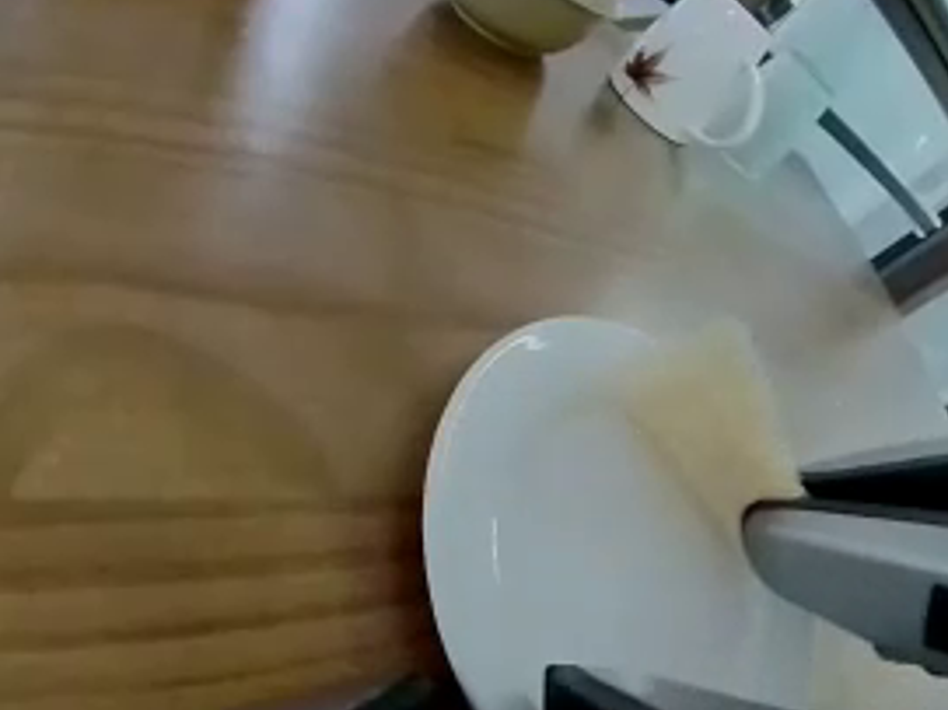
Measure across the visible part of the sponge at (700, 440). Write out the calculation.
True size: about 4.2 cm
Edges: (656, 459), (778, 407)
Apparent size = sqrt((778 - 656)^2 + (459 - 407)^2) = 133 px
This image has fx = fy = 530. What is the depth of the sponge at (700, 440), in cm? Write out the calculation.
Distance = focal length * true size / apparent size = 530 * 4.2 / 133 = 16.7 cm
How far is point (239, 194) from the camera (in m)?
0.14
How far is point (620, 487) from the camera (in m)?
0.16
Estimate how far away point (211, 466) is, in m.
0.11
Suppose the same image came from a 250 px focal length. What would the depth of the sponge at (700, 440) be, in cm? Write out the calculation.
Distance = focal length * true size / apparent size = 250 * 4.2 / 133 = 7.9 cm
